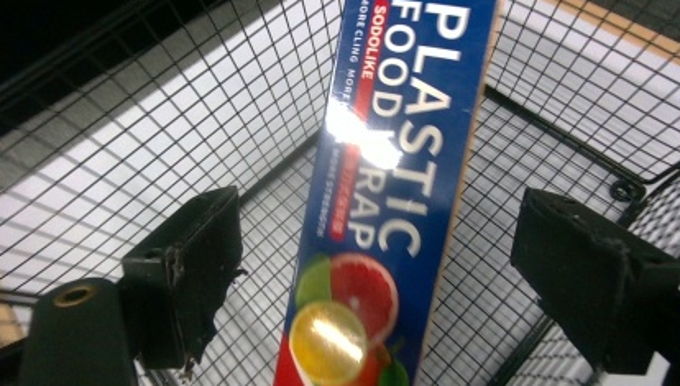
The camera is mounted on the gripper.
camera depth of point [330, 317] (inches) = 5.0
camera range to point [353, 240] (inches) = 4.9
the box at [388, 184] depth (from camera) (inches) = 4.8
